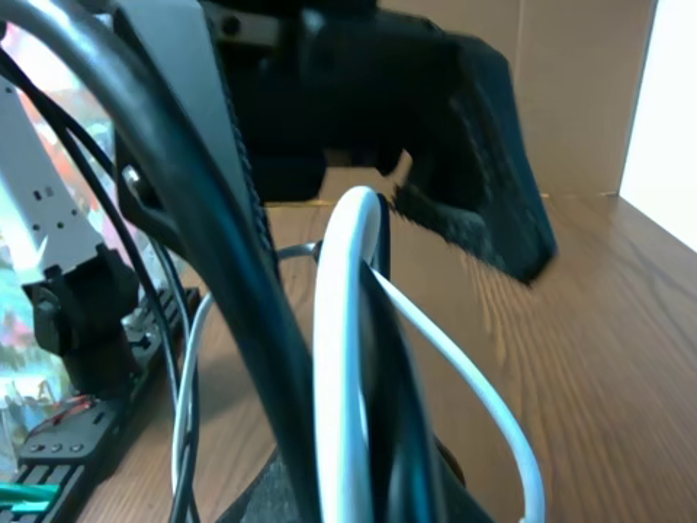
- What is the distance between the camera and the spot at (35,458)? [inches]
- About 16.1 inches
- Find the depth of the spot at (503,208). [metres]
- About 0.144 metres
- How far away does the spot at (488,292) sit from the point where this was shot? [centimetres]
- About 64.5 centimetres
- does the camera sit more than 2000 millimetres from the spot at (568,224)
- No
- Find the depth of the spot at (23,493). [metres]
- About 0.383 metres
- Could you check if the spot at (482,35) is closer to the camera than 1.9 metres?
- Yes
